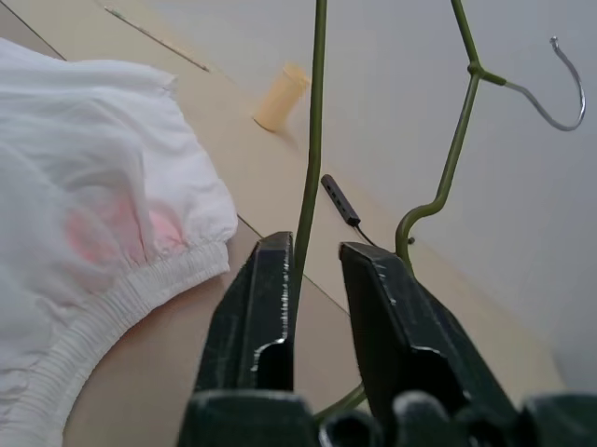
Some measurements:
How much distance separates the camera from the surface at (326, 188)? 59.9 cm or so.
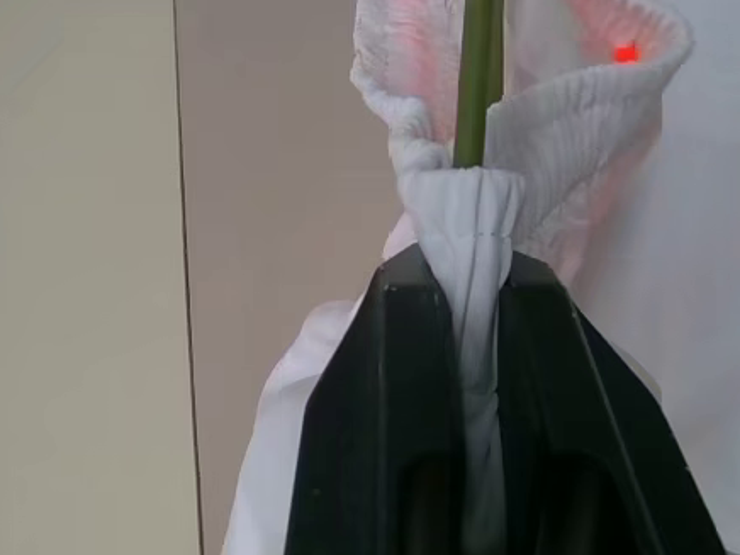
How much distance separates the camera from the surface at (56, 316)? 38.8 cm or so.
